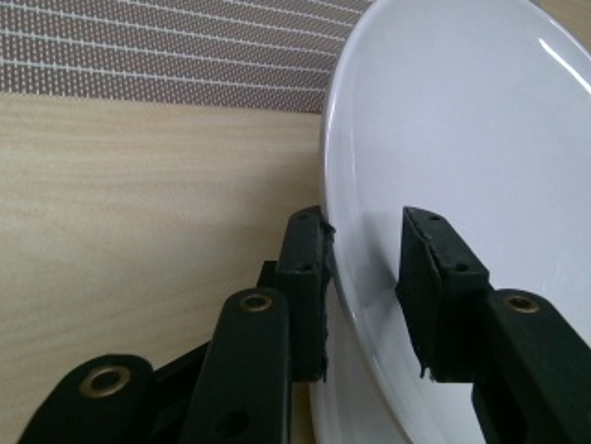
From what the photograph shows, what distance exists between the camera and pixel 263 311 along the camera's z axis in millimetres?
70

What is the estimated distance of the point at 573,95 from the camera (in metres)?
0.187

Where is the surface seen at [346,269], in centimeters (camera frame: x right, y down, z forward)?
(1.2, 1.1, 9.4)

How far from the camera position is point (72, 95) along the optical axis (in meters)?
0.153

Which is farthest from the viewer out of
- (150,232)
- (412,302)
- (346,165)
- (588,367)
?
(150,232)

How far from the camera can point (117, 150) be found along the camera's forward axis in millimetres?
152

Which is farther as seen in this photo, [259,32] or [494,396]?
[259,32]

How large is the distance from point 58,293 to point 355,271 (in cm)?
9.2

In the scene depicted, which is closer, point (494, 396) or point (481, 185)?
point (494, 396)

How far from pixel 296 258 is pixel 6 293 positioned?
9.4cm

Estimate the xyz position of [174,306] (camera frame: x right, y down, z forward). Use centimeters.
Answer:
(-4.0, 2.8, 14.0)

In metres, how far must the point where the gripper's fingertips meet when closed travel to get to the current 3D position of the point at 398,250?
0.017

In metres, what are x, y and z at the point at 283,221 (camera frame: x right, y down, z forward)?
(-0.005, 0.000, 0.168)

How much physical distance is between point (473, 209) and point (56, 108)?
0.166 m

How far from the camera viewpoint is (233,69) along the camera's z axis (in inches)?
7.35

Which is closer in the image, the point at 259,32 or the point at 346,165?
the point at 346,165

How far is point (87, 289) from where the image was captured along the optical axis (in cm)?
13.1

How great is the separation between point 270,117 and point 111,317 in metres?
0.105

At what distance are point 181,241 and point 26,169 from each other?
53 millimetres

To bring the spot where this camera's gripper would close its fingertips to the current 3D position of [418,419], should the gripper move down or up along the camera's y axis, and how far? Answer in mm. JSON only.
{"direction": "down", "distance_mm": 37}

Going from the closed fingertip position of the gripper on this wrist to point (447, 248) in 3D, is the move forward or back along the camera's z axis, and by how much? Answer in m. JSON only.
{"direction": "back", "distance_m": 0.032}

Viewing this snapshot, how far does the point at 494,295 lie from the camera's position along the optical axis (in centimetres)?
6.9

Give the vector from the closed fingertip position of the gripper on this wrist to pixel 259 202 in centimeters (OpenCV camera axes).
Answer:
(-3.5, -1.5, 5.5)

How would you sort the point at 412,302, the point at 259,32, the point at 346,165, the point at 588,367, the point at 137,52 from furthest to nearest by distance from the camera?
the point at 259,32 → the point at 137,52 → the point at 346,165 → the point at 412,302 → the point at 588,367

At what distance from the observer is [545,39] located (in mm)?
182

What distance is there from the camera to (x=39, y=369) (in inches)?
4.70

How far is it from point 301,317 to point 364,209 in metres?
0.050
